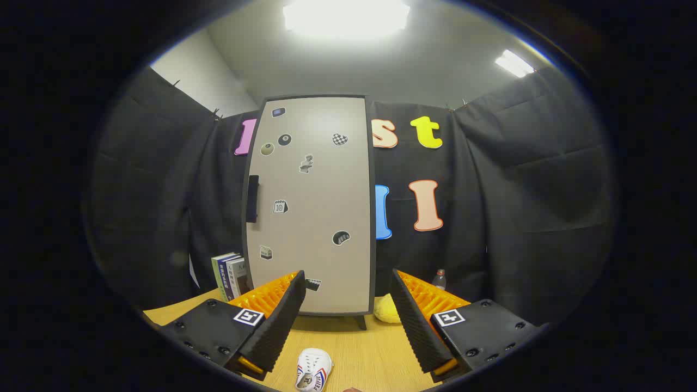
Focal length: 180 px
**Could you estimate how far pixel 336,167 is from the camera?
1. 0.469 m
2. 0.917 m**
1

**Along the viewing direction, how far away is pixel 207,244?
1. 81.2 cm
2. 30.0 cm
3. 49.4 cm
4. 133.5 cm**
1

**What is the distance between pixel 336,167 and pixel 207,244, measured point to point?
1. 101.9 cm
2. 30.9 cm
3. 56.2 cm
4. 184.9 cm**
1

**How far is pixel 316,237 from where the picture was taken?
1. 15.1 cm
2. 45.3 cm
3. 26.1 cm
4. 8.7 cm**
2

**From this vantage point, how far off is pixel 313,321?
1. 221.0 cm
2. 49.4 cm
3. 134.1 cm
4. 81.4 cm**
2

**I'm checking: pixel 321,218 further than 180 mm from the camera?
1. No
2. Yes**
2

